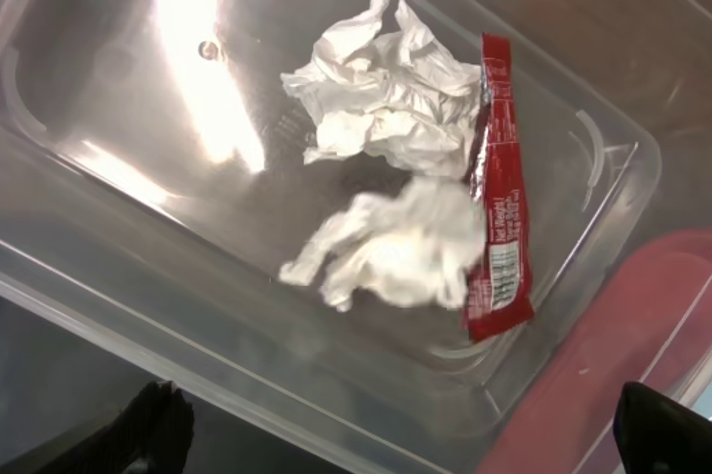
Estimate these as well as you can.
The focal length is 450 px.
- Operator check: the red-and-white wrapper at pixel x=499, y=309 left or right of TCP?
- To reach the red-and-white wrapper at pixel x=499, y=309, the hand has to go right.
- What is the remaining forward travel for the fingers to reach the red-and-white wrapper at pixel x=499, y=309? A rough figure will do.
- The along-axis distance from the fingertips to the red-and-white wrapper at pixel x=499, y=309 works out to 11cm.
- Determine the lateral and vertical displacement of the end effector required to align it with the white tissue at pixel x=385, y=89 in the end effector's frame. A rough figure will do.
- Aligning the claw with the white tissue at pixel x=385, y=89 in the gripper's frame takes 1cm left and 5cm up.
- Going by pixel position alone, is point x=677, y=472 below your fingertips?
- Yes.
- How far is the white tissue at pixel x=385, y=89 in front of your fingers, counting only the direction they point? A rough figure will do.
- The remaining forward travel before the fingers are even with the white tissue at pixel x=385, y=89 is 11cm.
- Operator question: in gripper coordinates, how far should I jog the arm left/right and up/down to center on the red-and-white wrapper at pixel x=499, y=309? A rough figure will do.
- The in-plane displacement from the gripper axis to the red-and-white wrapper at pixel x=499, y=309 amounts to 5cm right and 5cm down.
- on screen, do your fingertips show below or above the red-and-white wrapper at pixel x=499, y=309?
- The fingertips appear below the red-and-white wrapper at pixel x=499, y=309 in the image.
